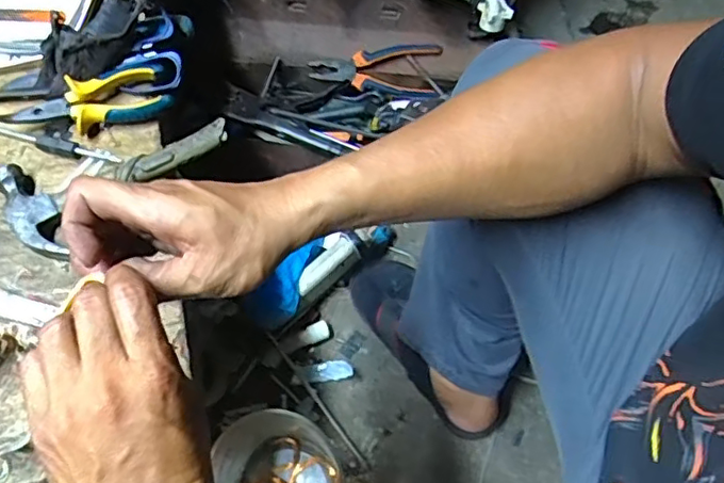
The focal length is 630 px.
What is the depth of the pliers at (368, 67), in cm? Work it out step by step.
Edges: (309, 76), (428, 76)
Actual span across the view ≈ 17.1 cm
Span in pixels = 428 − 309 = 119 px
Depth = focal length × actual span ÷ span in pixels = 630 × 17.1 ÷ 119 = 90.5 cm
